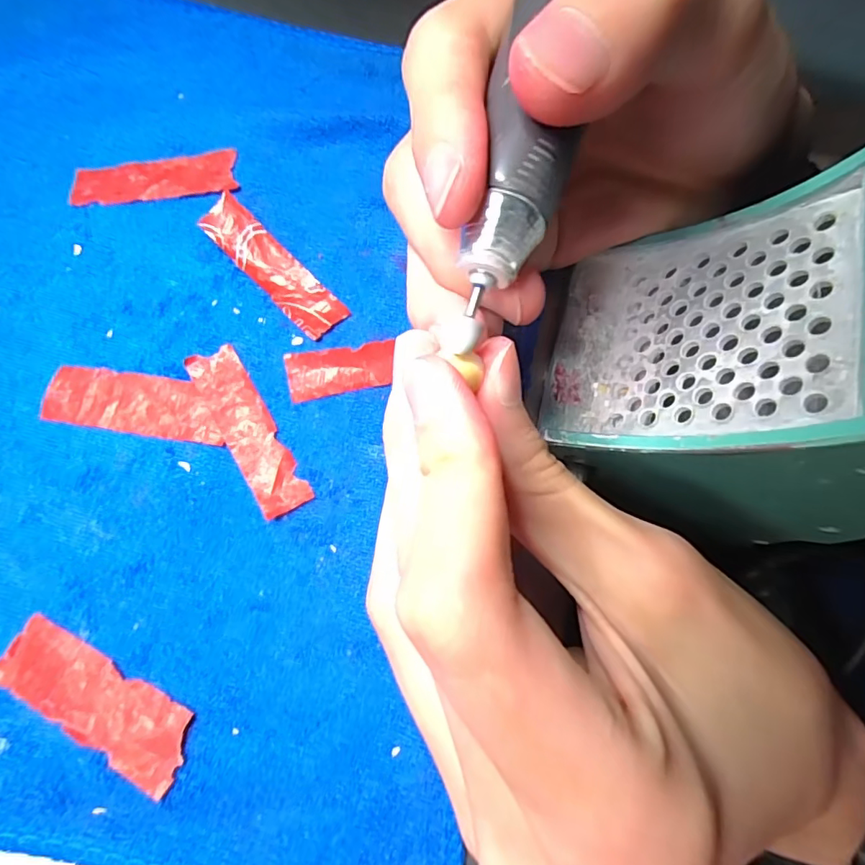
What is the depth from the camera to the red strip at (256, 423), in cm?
16.1
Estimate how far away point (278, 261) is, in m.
0.170
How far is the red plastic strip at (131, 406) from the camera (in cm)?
16.2
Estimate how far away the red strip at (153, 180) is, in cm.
18.5
